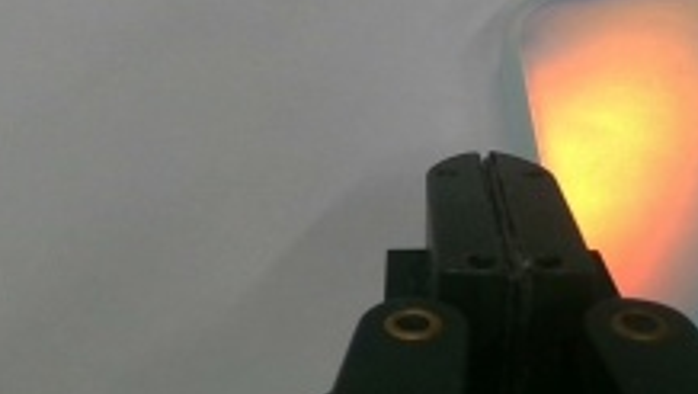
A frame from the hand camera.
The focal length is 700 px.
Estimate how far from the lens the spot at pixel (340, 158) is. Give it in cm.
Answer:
I'd estimate 12.2 cm.
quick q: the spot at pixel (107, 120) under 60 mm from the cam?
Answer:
no
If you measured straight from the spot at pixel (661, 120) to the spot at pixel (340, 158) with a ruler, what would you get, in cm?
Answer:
roughly 5.6 cm
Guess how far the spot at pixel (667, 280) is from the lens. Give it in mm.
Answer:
The camera is 92 mm from the spot at pixel (667, 280).
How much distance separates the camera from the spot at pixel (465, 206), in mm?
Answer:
Roughly 86 mm from the viewpoint.
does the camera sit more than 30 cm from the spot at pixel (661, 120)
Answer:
no
